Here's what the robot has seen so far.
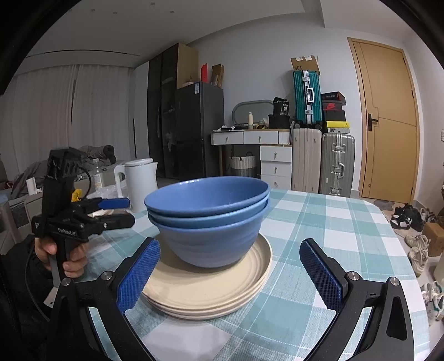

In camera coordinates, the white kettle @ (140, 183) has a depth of 72.5 cm.
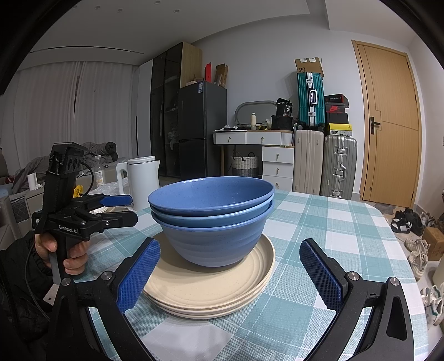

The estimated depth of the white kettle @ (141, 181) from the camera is 72.5 cm.
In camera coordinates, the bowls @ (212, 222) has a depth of 17.6 cm.
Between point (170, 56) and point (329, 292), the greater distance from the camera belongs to point (170, 56).
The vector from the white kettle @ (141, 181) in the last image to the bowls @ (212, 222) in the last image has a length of 68.3 cm.
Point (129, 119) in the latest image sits 315.7 cm from the camera.
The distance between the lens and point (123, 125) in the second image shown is 306.2 cm.
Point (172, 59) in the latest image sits 234.5 cm from the camera.
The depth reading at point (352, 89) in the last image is 158.4 cm.
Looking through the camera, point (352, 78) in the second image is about 151.4 cm away.
